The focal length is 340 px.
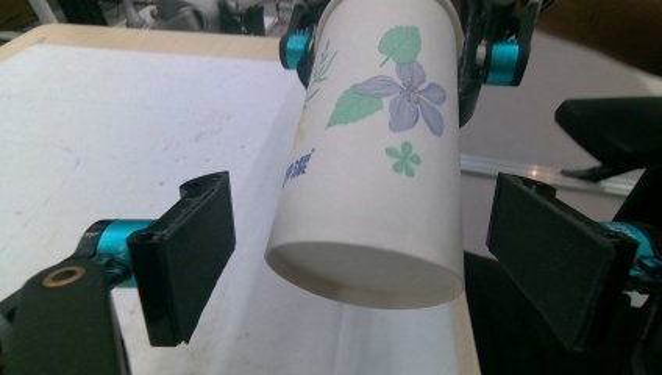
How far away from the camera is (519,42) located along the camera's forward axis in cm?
13.5

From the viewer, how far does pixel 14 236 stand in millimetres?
237

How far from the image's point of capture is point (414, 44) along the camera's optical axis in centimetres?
9.8

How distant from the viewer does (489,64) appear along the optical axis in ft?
0.455

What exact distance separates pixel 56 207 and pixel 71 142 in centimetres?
8.2

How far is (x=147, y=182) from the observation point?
0.278 metres

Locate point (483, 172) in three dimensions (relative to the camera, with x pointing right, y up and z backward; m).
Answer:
(0.512, 0.049, -1.139)

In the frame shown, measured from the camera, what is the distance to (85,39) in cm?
49.2

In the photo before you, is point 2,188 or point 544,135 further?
point 544,135

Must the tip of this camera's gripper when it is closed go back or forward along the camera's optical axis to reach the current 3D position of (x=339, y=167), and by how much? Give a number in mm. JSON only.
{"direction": "back", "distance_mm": 39}

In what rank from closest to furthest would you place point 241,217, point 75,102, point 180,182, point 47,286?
point 47,286
point 241,217
point 180,182
point 75,102

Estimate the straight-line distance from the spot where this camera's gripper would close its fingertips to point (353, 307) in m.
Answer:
0.117

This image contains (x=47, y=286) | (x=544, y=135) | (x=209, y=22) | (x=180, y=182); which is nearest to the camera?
(x=47, y=286)

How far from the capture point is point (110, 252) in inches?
2.92

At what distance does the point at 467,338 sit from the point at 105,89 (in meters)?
0.423

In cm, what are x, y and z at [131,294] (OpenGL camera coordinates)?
(-12.5, -6.7, -21.1)

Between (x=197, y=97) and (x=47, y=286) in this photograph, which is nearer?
(x=47, y=286)

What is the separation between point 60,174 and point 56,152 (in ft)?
0.109

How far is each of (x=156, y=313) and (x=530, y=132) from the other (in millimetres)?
1504

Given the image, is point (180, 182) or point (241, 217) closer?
point (241, 217)

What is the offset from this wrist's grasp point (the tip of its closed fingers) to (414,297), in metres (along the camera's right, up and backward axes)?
(0.012, -0.021, 0.027)

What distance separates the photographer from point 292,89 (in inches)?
15.18

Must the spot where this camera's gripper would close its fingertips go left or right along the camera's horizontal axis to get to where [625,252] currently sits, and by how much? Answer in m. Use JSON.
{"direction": "right", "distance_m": 0.046}

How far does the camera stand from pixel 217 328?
19.8 centimetres

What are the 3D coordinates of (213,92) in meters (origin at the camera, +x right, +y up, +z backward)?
(-0.131, 0.105, -0.376)

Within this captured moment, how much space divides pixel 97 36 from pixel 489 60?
1.883 feet
